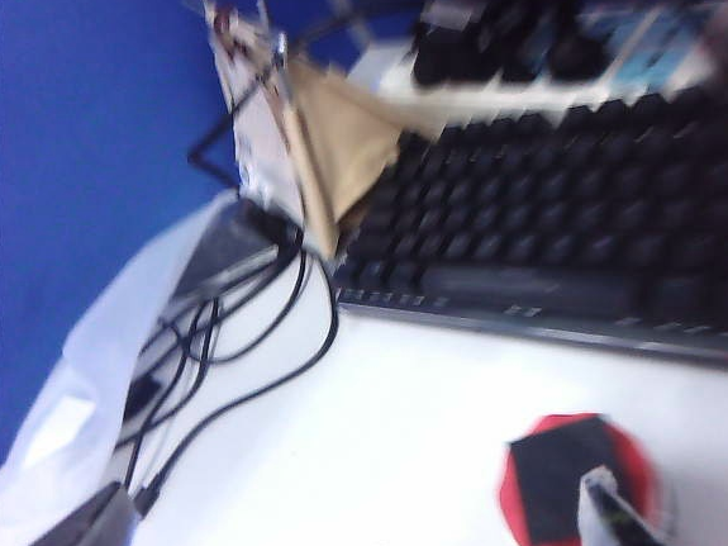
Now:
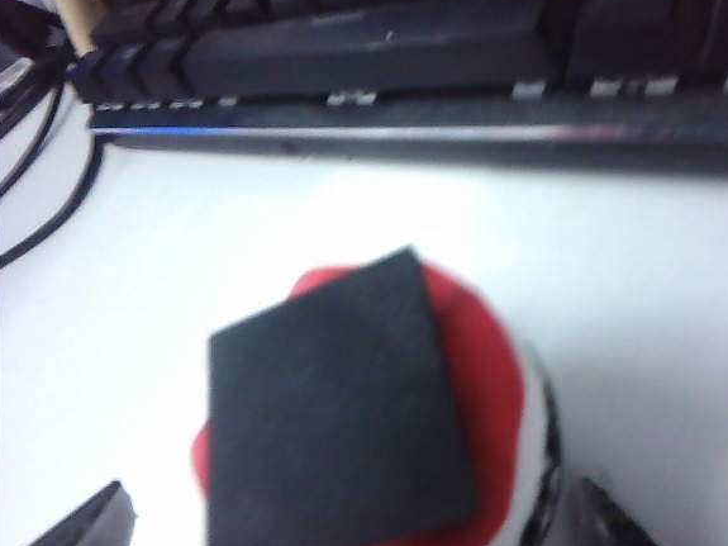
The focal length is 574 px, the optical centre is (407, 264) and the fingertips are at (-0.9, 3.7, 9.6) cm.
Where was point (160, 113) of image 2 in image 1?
[393, 300]
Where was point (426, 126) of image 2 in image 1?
[570, 332]
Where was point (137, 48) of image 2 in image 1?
[382, 264]
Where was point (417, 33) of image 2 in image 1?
[567, 288]
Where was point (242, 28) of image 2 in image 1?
[458, 267]
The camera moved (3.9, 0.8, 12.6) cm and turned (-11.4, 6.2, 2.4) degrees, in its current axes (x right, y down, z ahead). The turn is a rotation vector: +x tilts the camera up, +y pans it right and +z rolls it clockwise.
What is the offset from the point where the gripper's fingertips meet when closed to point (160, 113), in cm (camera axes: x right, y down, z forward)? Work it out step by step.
Match in image 1: (393, 300)
Lens distortion: small
Without the rotation = (393, 300) rotated by (11.4, -6.2, -2.4) degrees = (329, 187)
Parallax in x = 329 - 160 = 169 px
Pixels from centre = 329 - 407 = -78 px
Depth = (focal length · move right - pixels from centre · move ahead) / parallax = (574 · 3.9 - (-78) · 12.6) / 169 = (2238.6 - (-982.8)) / 169 = 3221.4 / 169 = 19.1 cm
Right of the camera = (x - centre x) · depth / focal length = (160 - 407) · 19.1 / 574 = -8.2 cm
Down from the camera = (y - centre y) · depth / focal length = (113 - 264) · 19.1 / 574 = -5.0 cm
From the fingertips = (right, down, depth) - fingertips = (-8.2, -5.0, 19.1) - (-0.9, 3.7, 9.6) = (-7.3, -8.7, 9.5) cm
Would the fingertips close on that exact spot? no
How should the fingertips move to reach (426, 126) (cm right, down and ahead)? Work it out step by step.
Match in image 1: (570, 332)
Lens distortion: small
Without the rotation = (570, 332) rotated by (11.4, -6.2, -2.4) degrees = (504, 212)
Parallax in y = 212 - 126 = 86 px
Pixels from centre = 212 - 264 = -52 px
Depth = (focal length · move down - pixels from centre · move ahead) / parallax = (574 · 0.8 - (-52) · 12.6) / 86 = (459.2 - (-655.2)) / 86 = 1114.4 / 86 = 13.0 cm
Right of the camera = (x - centre x) · depth / focal length = (426 - 407) · 13.0 / 574 = 0.4 cm
Down from the camera = (y - centre y) · depth / focal length = (126 - 264) · 13.0 / 574 = -3.1 cm
From the fingertips = (right, down, depth) - fingertips = (0.4, -3.1, 13.0) - (-0.9, 3.7, 9.6) = (1.3, -6.8, 3.4) cm
Would the fingertips close on that exact spot? no
